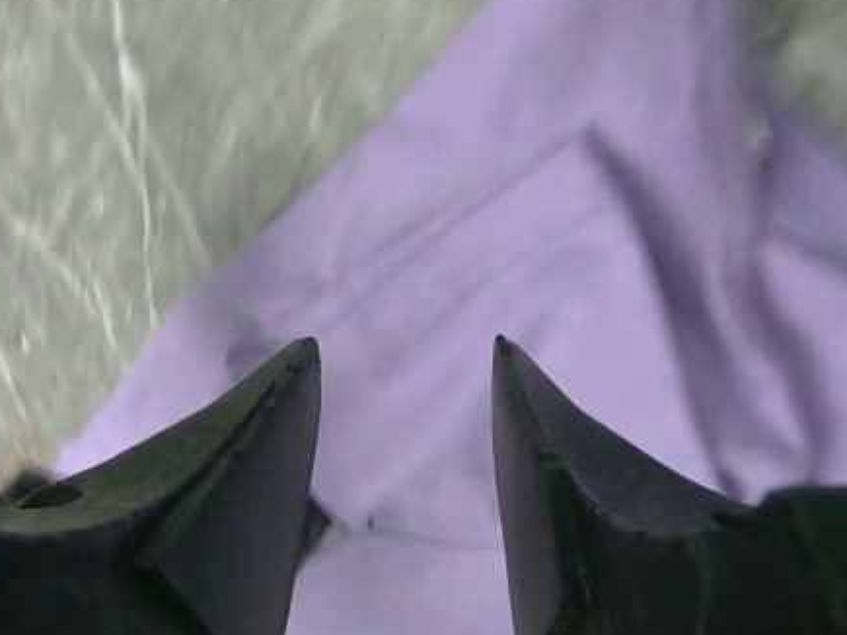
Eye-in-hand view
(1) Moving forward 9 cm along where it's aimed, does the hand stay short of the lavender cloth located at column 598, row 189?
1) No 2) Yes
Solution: 1
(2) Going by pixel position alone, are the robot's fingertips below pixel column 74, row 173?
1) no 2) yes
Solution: 2
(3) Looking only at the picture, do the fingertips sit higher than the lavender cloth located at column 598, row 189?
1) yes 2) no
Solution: 2
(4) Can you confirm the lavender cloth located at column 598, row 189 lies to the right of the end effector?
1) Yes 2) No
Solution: 1
